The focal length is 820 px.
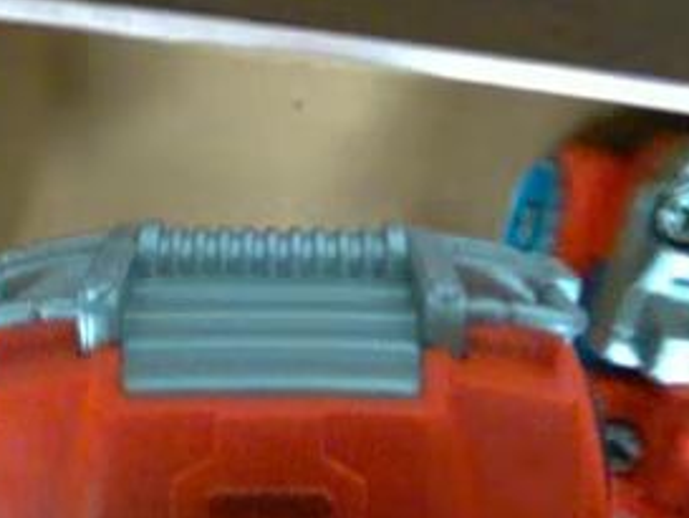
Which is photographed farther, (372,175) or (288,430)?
(372,175)

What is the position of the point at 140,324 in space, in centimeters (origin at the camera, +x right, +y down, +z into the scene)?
(-2.0, 0.6, 7.9)

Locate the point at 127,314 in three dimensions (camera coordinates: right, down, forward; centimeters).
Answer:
(-2.2, 0.6, 8.0)

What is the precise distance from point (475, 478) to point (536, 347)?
15mm

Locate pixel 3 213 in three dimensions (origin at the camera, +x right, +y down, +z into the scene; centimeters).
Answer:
(-8.5, -1.2, 19.8)

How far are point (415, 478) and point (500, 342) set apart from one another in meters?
0.017

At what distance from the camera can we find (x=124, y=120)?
195mm

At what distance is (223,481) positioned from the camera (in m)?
0.072

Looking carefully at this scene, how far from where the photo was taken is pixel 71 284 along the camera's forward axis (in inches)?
3.18

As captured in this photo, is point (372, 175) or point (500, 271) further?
point (372, 175)

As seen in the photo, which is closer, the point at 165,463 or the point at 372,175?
the point at 165,463

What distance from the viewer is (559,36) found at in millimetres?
197

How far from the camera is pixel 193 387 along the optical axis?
75 millimetres

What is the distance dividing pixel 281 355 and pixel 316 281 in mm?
10

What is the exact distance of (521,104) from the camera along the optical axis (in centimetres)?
19.9

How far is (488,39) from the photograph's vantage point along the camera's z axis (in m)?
0.196

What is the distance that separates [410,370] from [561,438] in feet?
0.050

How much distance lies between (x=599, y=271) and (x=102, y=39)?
0.123m

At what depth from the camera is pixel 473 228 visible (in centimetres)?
20.4

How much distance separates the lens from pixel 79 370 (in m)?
0.075
